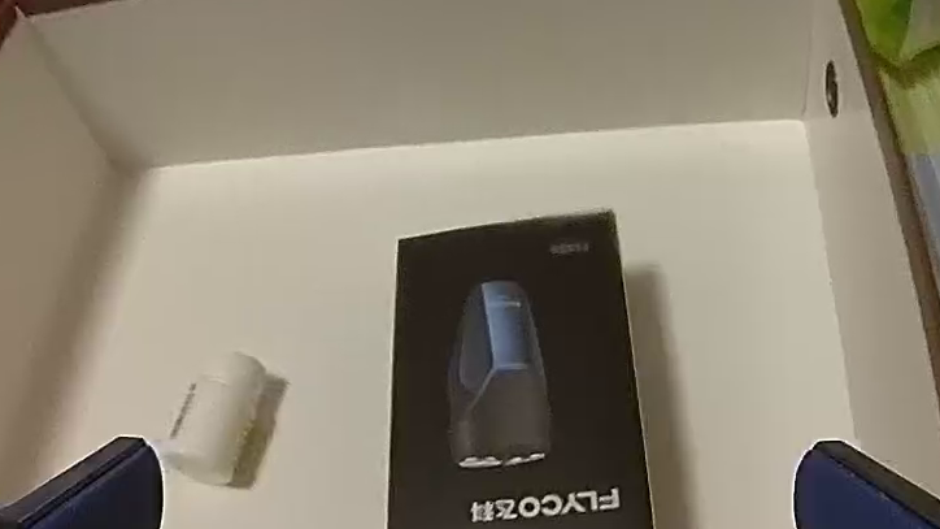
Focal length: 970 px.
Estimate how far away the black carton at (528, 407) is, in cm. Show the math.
Real span ≈ 7.8 cm
Endpoints: (391, 418), (637, 400)
Apparent span = √((637 − 391)² + (418 − 400)²) = 247 px
Distance = focal length × real span ÷ apparent span = 970 × 7.8 ÷ 247 = 30.6 cm
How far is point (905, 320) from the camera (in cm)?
23.9
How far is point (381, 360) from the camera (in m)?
0.372
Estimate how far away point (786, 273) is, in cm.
36.1
